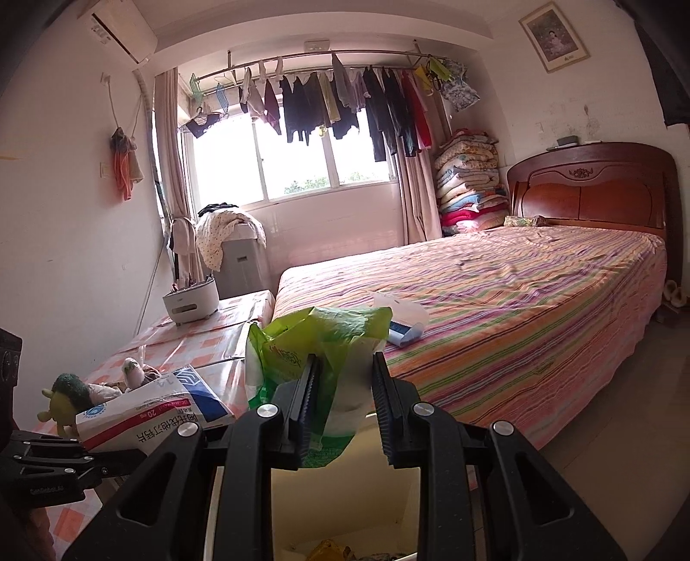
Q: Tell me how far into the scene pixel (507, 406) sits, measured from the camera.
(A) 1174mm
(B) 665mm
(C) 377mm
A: C
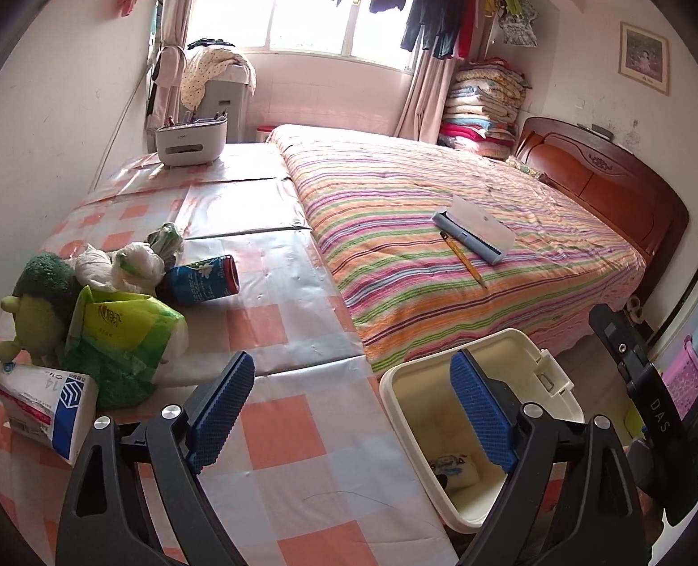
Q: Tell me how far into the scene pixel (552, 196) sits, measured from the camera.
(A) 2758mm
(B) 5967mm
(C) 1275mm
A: C
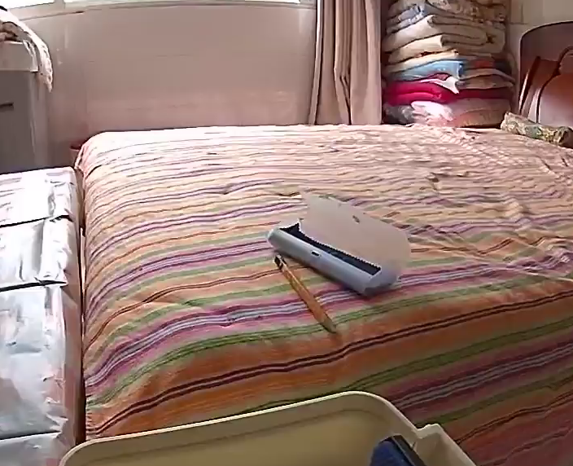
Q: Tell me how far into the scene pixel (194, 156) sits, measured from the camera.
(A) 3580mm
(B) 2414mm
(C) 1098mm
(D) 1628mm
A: C
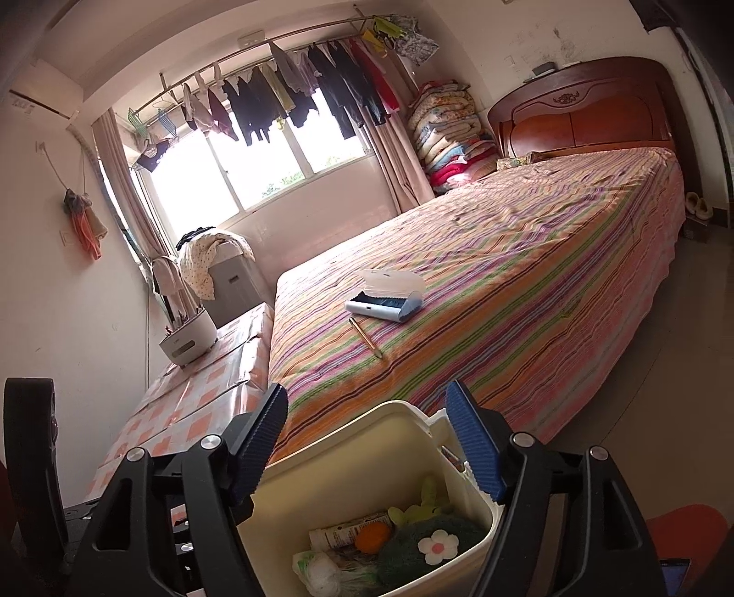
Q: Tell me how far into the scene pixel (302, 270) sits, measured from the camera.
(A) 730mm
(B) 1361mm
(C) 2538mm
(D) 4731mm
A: B
